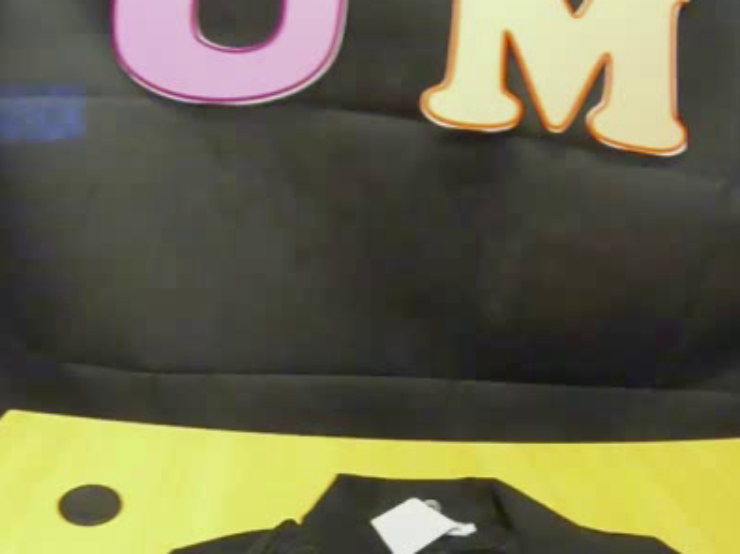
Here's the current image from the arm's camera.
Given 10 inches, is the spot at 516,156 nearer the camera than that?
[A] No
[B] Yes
[A] No
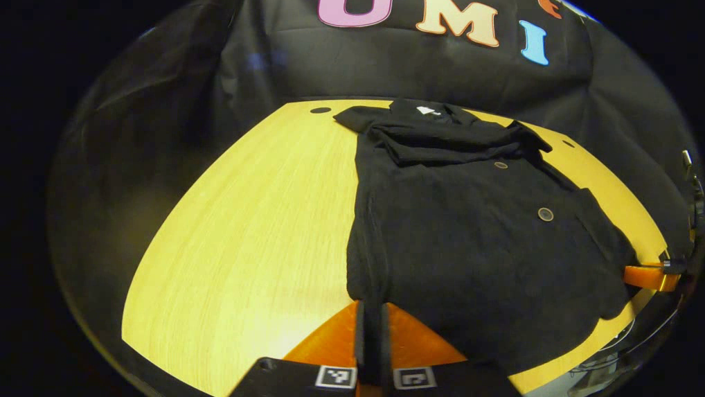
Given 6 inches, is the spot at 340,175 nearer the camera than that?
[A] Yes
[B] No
[B] No
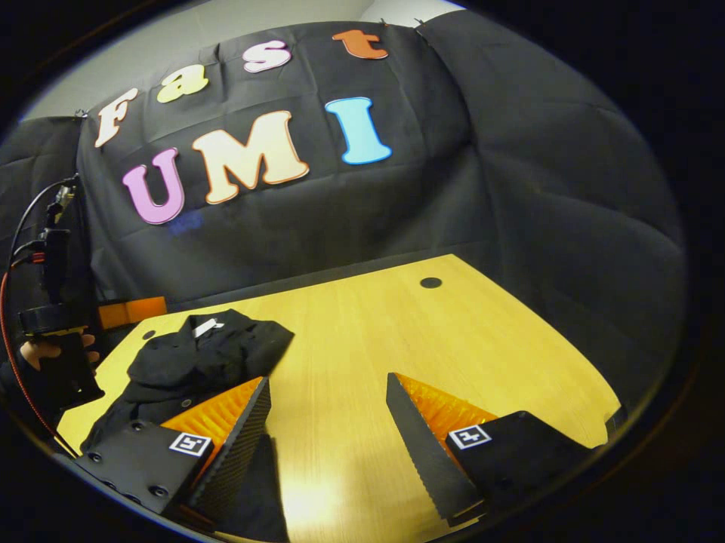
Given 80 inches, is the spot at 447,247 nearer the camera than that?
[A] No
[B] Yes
[B] Yes
